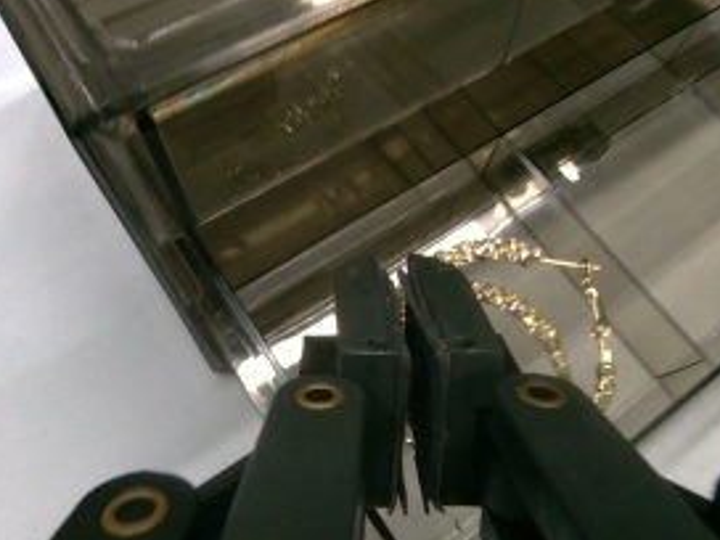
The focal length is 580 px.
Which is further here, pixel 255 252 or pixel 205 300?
pixel 255 252

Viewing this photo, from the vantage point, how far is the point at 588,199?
7.61 inches

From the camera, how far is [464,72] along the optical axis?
0.11m

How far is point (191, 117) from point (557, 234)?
13.8 centimetres

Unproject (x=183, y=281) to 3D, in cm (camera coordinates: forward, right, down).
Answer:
(10.9, -3.4, 0.2)

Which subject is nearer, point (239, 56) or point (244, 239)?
point (239, 56)

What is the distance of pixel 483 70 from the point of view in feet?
0.38

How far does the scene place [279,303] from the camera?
169 millimetres

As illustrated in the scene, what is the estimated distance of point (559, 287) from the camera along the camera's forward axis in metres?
0.18

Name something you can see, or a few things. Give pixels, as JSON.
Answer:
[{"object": "gold chain", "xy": [536, 321]}]

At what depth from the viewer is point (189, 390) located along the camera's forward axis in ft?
0.52

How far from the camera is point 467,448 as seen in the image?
0.08m

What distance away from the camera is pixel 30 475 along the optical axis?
0.15 meters

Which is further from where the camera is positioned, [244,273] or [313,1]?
[244,273]

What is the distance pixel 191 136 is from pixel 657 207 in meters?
0.17

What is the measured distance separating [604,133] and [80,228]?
0.592ft

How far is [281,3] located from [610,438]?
69 millimetres

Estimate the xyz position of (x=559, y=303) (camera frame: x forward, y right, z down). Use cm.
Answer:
(17.5, 6.0, 1.0)
